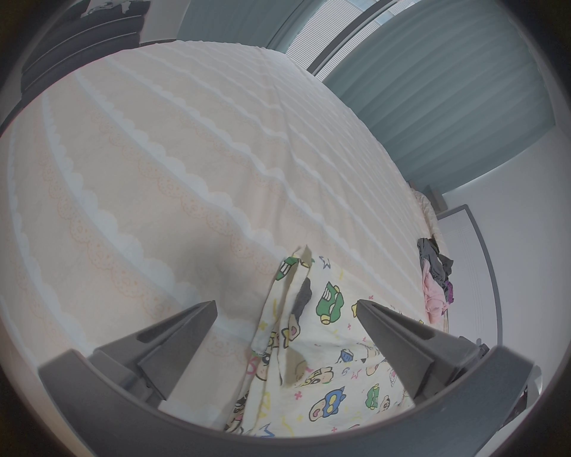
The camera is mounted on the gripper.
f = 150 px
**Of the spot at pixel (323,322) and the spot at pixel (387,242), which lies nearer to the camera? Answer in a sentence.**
The closer one is the spot at pixel (323,322).

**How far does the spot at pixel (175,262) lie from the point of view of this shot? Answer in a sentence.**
The depth is 10 centimeters.

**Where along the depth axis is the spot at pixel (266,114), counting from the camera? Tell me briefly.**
24 centimeters, roughly.

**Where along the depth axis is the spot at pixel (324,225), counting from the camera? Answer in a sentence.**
It's roughly 21 centimeters from the lens.

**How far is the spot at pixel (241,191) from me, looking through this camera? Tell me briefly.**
Roughly 16 centimeters.

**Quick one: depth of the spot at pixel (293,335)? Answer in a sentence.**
The depth is 12 centimeters.

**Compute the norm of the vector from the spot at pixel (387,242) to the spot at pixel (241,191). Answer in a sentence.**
It's about 36 centimeters.

